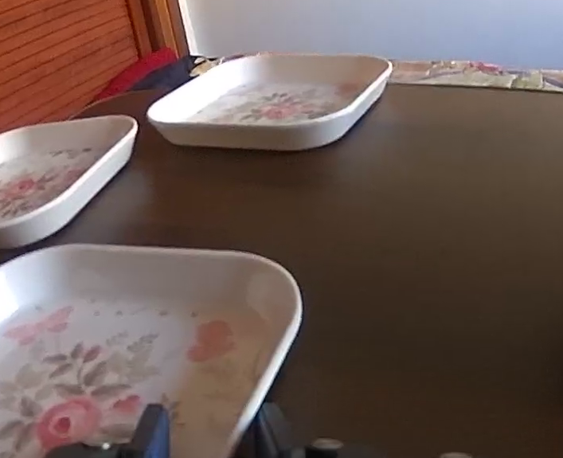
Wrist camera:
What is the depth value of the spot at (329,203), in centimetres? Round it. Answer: I'd estimate 28 centimetres.
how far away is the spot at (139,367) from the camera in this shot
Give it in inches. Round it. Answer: Looks like 7 inches.
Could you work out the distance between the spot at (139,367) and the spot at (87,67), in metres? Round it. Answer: Roughly 1.13 metres.
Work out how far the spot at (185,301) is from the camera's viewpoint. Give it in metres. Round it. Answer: 0.20 metres or so.
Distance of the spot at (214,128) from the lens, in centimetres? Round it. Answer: Somewhere near 35 centimetres.
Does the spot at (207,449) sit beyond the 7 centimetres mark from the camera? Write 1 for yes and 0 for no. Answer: 1
